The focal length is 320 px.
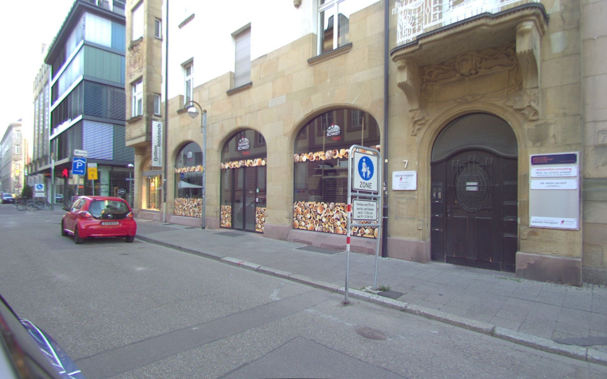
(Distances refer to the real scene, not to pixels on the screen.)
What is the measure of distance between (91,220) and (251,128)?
18.4ft

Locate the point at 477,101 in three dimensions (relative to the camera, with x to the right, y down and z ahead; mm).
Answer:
(3395, -1606, 5978)

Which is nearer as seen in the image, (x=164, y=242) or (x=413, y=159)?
(x=413, y=159)

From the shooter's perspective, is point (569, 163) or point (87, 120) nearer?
point (569, 163)

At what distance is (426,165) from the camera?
21.7 ft

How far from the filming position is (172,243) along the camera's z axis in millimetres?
9617

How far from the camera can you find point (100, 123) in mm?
27384

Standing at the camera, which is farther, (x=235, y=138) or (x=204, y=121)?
(x=235, y=138)

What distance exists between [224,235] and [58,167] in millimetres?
28578

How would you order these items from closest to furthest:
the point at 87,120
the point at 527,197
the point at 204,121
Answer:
the point at 527,197 → the point at 204,121 → the point at 87,120

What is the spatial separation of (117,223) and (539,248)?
1078cm

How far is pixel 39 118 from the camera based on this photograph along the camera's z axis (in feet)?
154

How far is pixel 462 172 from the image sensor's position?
6.39 metres

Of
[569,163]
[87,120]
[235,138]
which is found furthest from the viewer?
[87,120]

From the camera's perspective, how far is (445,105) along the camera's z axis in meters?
6.29

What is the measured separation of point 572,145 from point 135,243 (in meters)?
11.4

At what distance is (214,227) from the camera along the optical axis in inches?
478

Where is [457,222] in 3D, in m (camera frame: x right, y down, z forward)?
(3.21, 0.66, 6.35)

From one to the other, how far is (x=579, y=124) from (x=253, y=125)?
8267 millimetres

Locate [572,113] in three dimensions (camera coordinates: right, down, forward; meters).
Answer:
(4.28, -1.15, 4.94)

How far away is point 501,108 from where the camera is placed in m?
5.69

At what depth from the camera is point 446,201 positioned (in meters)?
6.51

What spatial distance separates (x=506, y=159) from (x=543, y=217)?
3.87 ft
